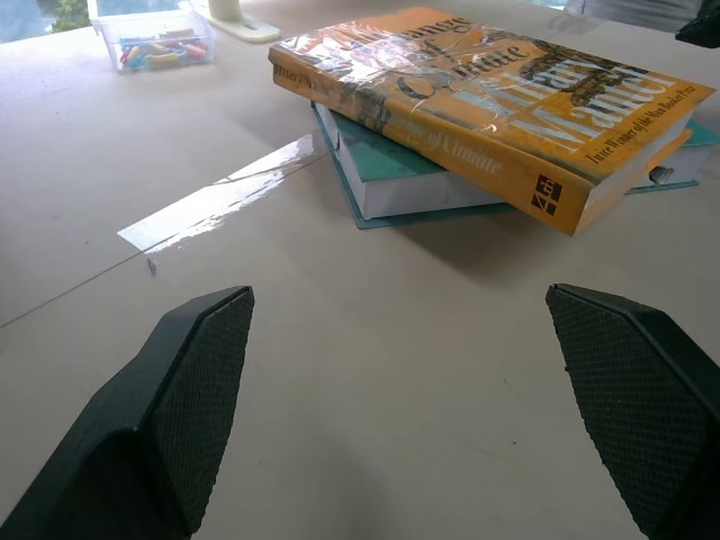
The real-world distance between the spot at pixel (79, 155) and the spot at pixel (233, 62) is approximately 20.0 centimeters.
Of the spot at pixel (124, 131) and the spot at pixel (226, 57), the camera is closer to the spot at pixel (124, 131).
Compared with the spot at pixel (79, 155), the spot at pixel (233, 62) is farther from the lens by 13.7 centimeters.
